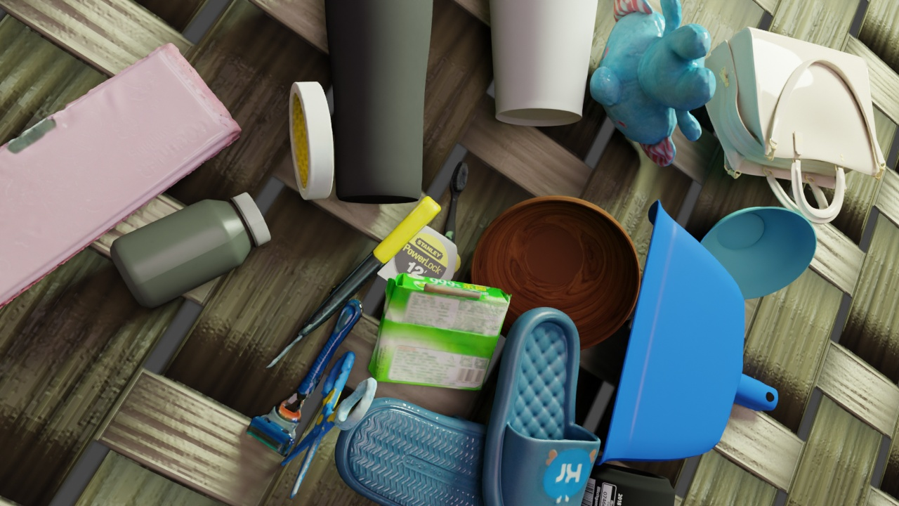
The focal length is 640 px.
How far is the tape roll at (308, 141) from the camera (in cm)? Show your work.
Edges: (305, 82), (317, 199)
Actual size across the line of sight ≈ 9.6 cm
Apparent size = √((317 − 305)² + (199 − 82)²) = 118 px
Depth = focal length × actual size / apparent size = 640 × 9.6 / 118 = 52.1 cm
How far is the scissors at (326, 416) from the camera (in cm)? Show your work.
Edges: (353, 352), (290, 497)
Actual size across the line of sight ≈ 12.4 cm
Apparent size = √((353 − 290)² + (497 − 352)²) = 158 px
Depth = focal length × actual size / apparent size = 640 × 12.4 / 158 = 50.2 cm
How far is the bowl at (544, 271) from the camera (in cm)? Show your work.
Edges: (470, 272), (640, 272)
Actual size across the line of sight ≈ 15.6 cm
Apparent size = 640 − 470 = 170 px
Depth = focal length × actual size / apparent size = 640 × 15.6 / 170 = 58.7 cm
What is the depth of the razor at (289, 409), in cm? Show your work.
Edges: (357, 300), (265, 444)
Actual size across the line of sight ≈ 14.4 cm
Apparent size = √((357 − 265)² + (444 − 300)²) = 171 px
Depth = focal length × actual size / apparent size = 640 × 14.4 / 171 = 53.9 cm
